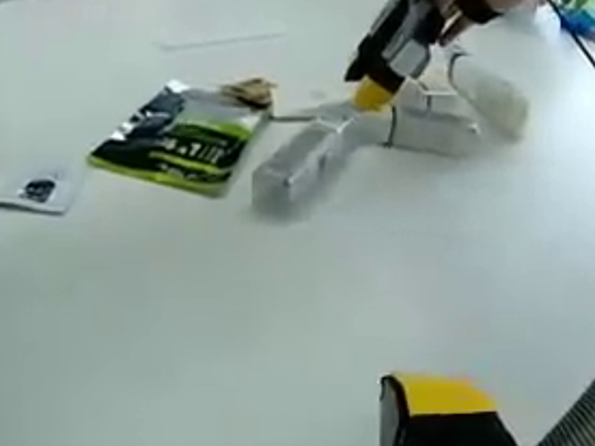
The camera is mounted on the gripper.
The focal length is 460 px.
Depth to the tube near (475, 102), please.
Approximately 19.0 inches
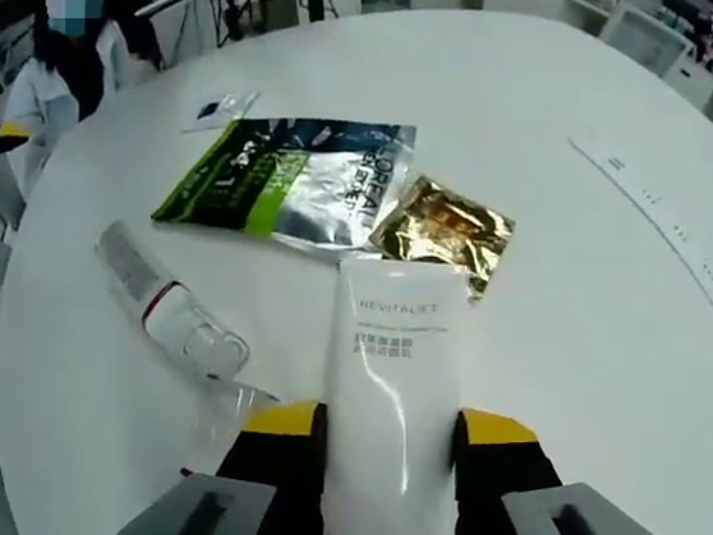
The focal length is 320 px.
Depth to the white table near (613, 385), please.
Approximately 4.6 inches
